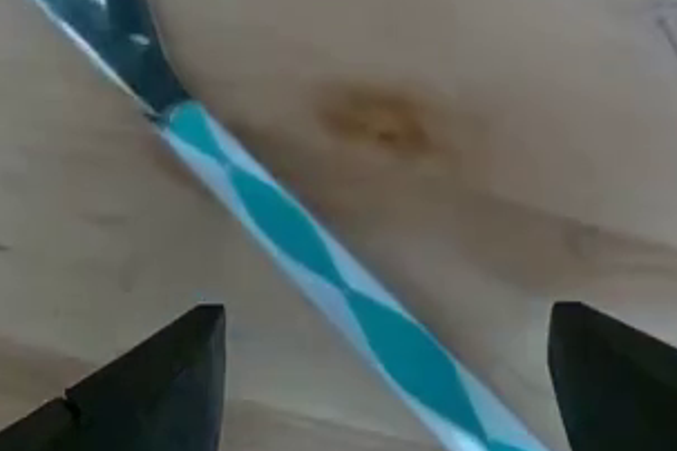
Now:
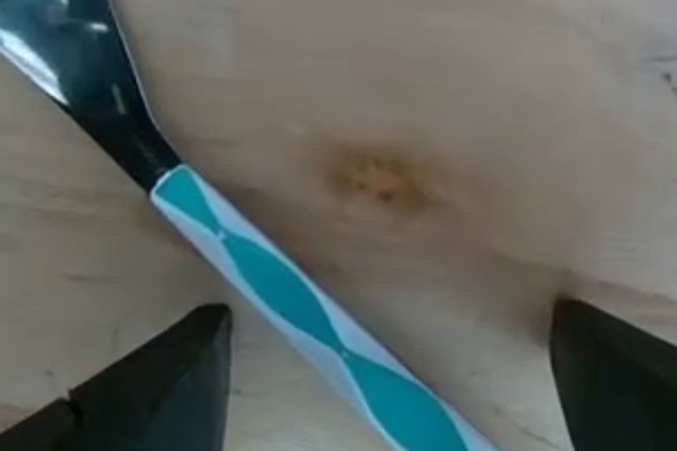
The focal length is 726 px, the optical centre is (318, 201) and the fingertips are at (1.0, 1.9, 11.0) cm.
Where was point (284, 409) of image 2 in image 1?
[288, 353]
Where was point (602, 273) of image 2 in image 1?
[599, 221]
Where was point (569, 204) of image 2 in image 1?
[566, 149]
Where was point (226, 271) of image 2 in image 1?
[234, 208]
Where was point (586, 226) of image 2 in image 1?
[584, 174]
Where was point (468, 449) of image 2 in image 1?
[467, 395]
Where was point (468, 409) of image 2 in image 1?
[466, 353]
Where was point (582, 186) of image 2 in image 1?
[579, 132]
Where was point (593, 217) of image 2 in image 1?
[590, 165]
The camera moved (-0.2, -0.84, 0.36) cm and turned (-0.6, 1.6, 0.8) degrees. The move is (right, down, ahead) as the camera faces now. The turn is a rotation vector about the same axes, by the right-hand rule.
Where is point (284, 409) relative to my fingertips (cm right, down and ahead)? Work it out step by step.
Same point in image 1: (288, 353)
Lens distortion: small
With the camera's turn undone = (288, 353) rotated by (0.6, -1.6, -0.8) degrees = (270, 346)
Parallax in y = 346 - 409 = -63 px
Pixels from centre = 346 - 201 = 145 px
Depth = (focal length * move down - pixels from centre * move ahead) / parallax = (726 * (-0.84) - 145 * 0.36) / (-63) = (-609.84 - 52.2) / (-63) = -662.04 / (-63) = 10.5 cm
Right of the camera = (x - centre x) * depth / focal length = (284 - 318) * 10.5 / 726 = -0.5 cm
Down from the camera = (y - centre y) * depth / focal length = (409 - 201) * 10.5 / 726 = 3.0 cm
Offset = (right, down, depth) - fingertips = (-0.5, 3.0, 10.5) - (1.0, 1.9, 11.0) = (-1.5, 1.1, -0.5) cm
Between the fingers? yes
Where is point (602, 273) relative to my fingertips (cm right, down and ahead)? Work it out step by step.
Same point in image 1: (599, 221)
Lens distortion: small
With the camera's turn undone = (599, 221) rotated by (0.6, -1.6, -0.8) degrees = (576, 209)
Parallax in y = 209 - 273 = -64 px
Pixels from centre = 209 - 201 = 8 px
Depth = (focal length * move down - pixels from centre * move ahead) / parallax = (726 * (-0.84) - 8 * 0.36) / (-64) = (-609.84 - 2.88) / (-64) = -612.72 / (-64) = 9.6 cm
Right of the camera = (x - centre x) * depth / focal length = (602 - 318) * 9.6 / 726 = 3.8 cm
Down from the camera = (y - centre y) * depth / focal length = (273 - 201) * 9.6 / 726 = 1.0 cm
Offset = (right, down, depth) - fingertips = (3.8, 1.0, 9.6) - (1.0, 1.9, 11.0) = (2.8, -0.9, -1.4) cm
Between the fingers? maybe
